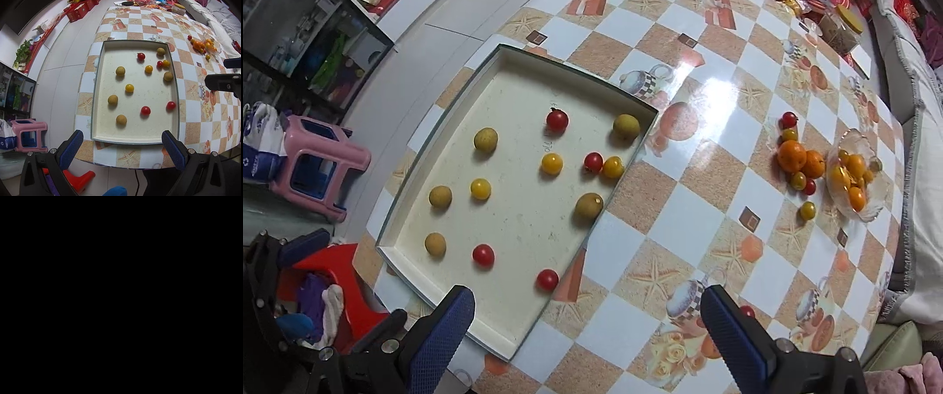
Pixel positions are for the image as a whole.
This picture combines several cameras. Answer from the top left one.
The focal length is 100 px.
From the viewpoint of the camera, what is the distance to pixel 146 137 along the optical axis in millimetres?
219

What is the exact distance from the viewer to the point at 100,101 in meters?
0.25

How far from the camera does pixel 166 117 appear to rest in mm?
225

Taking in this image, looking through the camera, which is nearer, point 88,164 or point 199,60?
point 199,60

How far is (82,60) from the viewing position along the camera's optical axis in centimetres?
98.6

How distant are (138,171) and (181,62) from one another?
35.41 inches

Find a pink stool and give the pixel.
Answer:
[31,133]

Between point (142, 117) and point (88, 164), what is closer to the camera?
point (142, 117)

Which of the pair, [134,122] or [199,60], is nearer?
[134,122]

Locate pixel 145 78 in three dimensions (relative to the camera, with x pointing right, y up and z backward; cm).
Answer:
(7.0, 5.6, -25.4)

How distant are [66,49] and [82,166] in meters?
1.50

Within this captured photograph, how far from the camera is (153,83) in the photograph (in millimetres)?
249

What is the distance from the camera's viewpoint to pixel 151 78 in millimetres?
252

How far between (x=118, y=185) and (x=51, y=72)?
1.54 meters

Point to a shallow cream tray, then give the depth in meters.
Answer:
(135,139), 0.221 meters

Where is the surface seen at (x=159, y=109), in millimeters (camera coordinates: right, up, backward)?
(103, -30, -231)

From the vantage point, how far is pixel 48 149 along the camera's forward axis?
2.558 ft

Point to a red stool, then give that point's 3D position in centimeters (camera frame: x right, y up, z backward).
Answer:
(78,180), at (-36.7, -68.3, -51.9)

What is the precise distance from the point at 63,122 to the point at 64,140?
0.19 meters

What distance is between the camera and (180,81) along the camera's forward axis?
24.7 centimetres
